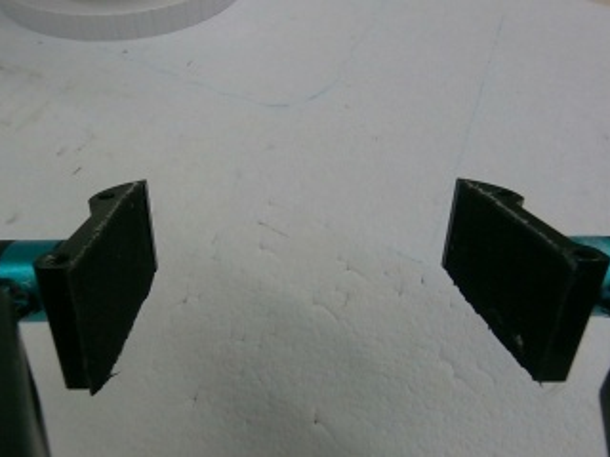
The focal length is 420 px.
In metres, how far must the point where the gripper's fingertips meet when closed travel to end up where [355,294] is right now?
0.05

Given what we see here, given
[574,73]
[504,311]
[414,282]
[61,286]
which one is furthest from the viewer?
[574,73]

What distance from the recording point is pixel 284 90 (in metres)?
0.21

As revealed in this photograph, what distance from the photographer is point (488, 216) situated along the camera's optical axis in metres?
0.10

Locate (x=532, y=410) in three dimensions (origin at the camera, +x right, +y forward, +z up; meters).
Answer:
(0.071, 0.136, -0.057)

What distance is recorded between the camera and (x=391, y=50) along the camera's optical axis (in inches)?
9.53

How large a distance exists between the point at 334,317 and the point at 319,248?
0.03 metres

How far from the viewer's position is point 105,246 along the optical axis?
0.08 meters

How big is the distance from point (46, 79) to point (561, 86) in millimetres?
274

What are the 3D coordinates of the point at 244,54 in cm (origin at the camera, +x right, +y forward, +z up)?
(-3.4, 22.9, 9.7)

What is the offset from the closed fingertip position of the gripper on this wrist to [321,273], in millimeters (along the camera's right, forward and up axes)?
(8, 43, -10)

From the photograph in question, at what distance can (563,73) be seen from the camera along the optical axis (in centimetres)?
24.3

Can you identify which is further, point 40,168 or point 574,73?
point 574,73

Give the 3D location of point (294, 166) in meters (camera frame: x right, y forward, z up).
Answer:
(-0.005, 0.184, 0.027)

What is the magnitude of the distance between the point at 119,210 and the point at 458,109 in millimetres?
184

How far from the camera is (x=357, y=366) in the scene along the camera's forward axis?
5.41 inches

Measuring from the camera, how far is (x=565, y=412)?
0.449 ft

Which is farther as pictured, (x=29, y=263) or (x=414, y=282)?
(x=414, y=282)

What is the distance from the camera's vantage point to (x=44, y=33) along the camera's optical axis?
0.734ft

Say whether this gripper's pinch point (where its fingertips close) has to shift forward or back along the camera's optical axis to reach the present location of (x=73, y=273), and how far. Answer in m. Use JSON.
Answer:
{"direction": "back", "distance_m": 0.047}

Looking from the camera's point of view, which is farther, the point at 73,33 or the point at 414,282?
the point at 73,33

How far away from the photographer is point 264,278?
15.1cm

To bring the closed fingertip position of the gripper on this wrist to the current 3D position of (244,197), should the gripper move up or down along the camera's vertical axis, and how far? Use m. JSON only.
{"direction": "up", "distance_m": 0.020}

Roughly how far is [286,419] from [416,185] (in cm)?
11.1

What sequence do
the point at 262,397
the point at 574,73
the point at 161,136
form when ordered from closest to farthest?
the point at 262,397, the point at 161,136, the point at 574,73

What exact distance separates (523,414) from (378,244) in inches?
2.82

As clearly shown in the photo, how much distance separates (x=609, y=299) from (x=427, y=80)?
0.17m
